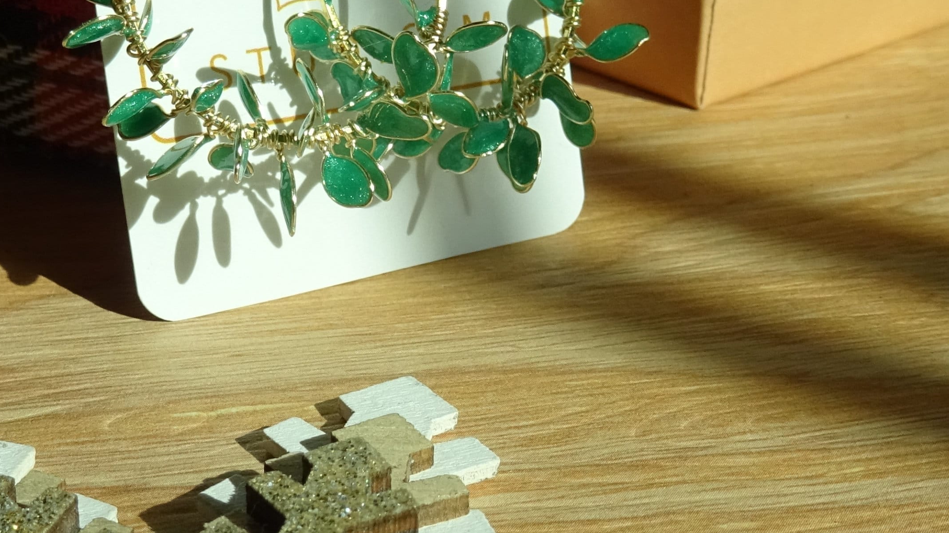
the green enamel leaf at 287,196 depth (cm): 23.1
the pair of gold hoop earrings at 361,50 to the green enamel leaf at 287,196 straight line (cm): 2.8
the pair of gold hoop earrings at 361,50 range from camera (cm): 25.1
